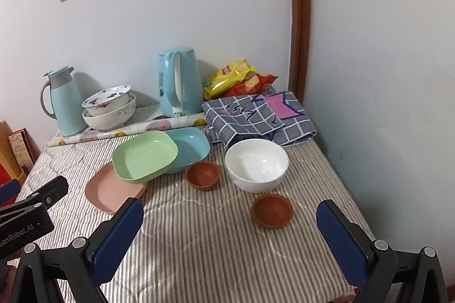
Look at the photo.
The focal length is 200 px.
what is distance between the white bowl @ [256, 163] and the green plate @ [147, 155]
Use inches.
about 9.7 inches

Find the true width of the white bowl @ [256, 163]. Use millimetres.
about 120 millimetres

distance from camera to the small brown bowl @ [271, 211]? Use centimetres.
about 34.2 centimetres

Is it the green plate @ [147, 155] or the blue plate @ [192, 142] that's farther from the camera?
the blue plate

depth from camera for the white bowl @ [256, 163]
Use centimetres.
about 43.5 centimetres

